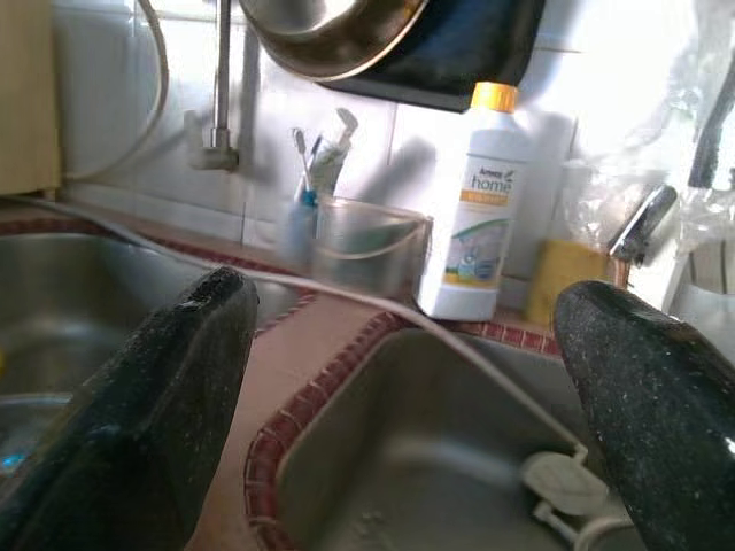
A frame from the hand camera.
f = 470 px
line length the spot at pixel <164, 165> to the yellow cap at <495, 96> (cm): 47
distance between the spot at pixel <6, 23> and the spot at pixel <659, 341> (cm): 78
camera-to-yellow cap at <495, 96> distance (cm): 43
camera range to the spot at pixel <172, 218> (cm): 67
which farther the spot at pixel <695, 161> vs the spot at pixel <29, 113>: spot at pixel <29, 113>
